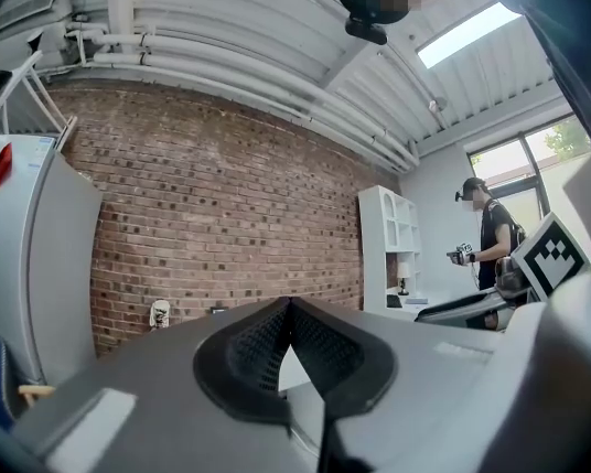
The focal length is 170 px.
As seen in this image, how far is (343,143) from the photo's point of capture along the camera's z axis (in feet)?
5.700

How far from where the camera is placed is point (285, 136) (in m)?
1.329

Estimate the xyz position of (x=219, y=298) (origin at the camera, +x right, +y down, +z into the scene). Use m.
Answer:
(-0.461, 0.391, 0.957)

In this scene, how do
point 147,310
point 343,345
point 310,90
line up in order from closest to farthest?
point 343,345 < point 147,310 < point 310,90

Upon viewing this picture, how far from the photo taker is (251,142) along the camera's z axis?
1.156m

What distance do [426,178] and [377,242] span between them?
5.110 feet

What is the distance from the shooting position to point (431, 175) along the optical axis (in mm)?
1944

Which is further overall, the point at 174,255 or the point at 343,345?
the point at 174,255

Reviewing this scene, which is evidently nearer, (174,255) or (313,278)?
(174,255)

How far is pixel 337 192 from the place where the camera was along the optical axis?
5.221 feet

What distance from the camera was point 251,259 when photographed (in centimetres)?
108.8

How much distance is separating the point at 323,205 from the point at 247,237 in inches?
29.32

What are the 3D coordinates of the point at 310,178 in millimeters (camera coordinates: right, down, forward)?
(136, -519, 1425)

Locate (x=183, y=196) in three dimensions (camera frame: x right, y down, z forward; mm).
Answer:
(-690, -234, 886)

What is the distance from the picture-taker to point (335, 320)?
80mm

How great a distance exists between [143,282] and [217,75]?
1.454 meters

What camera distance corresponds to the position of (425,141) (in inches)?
74.46

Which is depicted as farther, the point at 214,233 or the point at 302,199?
the point at 302,199

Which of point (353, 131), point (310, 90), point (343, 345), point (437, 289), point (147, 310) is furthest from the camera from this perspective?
point (437, 289)

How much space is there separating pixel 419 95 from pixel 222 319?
7.916 feet

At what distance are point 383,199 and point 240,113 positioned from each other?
149.2 cm

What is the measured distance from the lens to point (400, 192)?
2.367m

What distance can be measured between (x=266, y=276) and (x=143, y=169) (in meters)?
1.067
